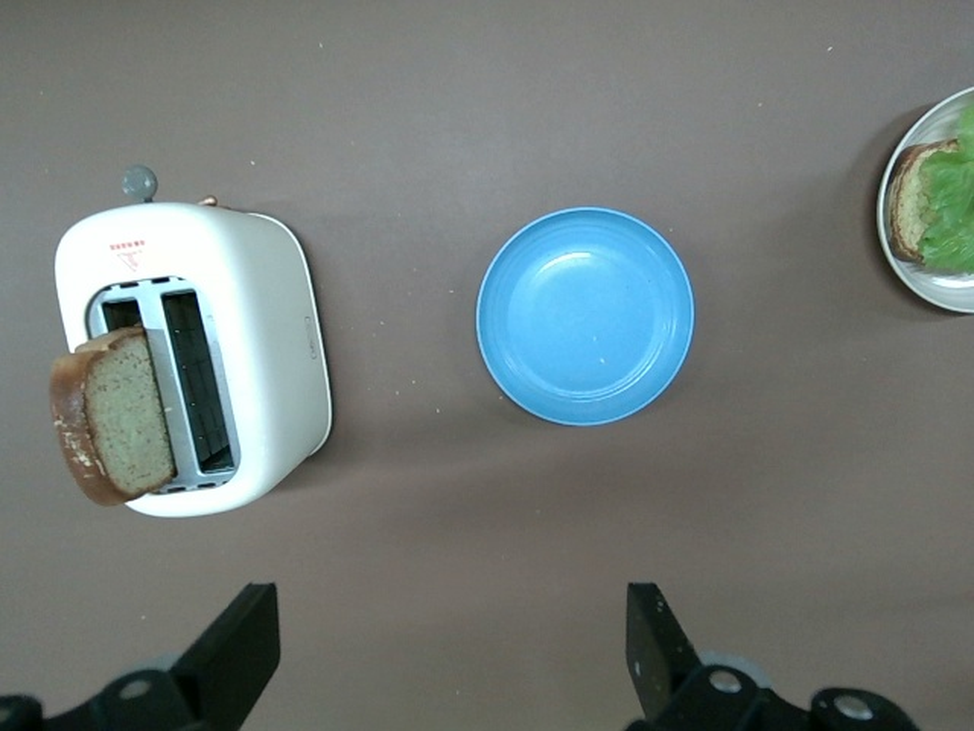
Q1. how should u move the fingers to reach the toaster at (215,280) (side, height, depth)
Report lengths in centimetres. A rough figure will do. Format: JSON Positive means right and down and forward.
A1. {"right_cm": -18, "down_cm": -10, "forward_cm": 24}

Q2. Would moving the gripper 11cm in its pointing direction leave it still before the slice at (107,404)? Format: JSON
A2. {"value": true}

Q3. What's the lateral misalignment of the blue plate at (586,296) relative to the jaws? Report lengths in centimetres. A rough figure will do. Format: JSON Use signs: + is right.
A3. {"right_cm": 10}

Q4. To aim at the slice at (107,404), where should the TCP go, across and up or down? Report lengths in centimetres. A rough figure will do. Format: JSON Use signs: + is right and down.
A4. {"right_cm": -22, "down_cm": -3}

Q5. What's the forward offset of the blue plate from the fingertips along the tool axis? Report lengths in centimetres. A rough figure will do. Format: JSON
A5. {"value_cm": 40}

Q6. In the gripper frame, where vertically is the blue plate compared with the gripper's line of pointing? Report lengths in centimetres. A rough figure will do. Format: JSON Count down as positive.
A6. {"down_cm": -10}

